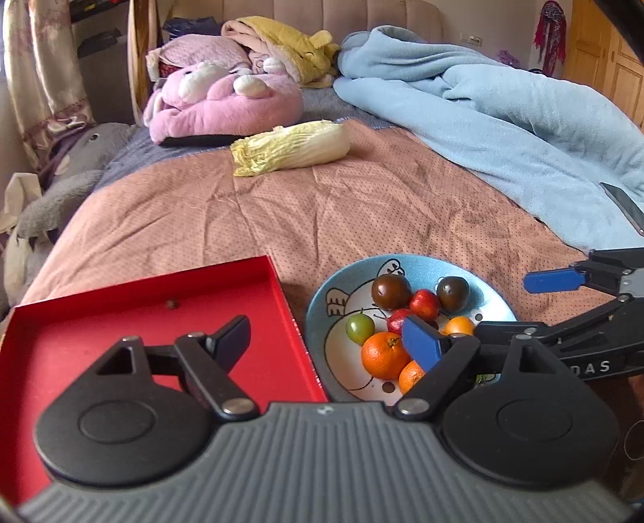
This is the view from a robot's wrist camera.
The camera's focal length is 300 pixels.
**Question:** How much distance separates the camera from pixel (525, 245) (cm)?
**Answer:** The depth is 35.6 centimeters.

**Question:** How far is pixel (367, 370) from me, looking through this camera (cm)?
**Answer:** Around 22.5 centimeters.

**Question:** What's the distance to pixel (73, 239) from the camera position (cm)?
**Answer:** 33.5 centimeters or so.

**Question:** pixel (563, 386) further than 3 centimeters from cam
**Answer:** Yes.

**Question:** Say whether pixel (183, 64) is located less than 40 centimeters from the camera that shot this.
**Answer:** No.

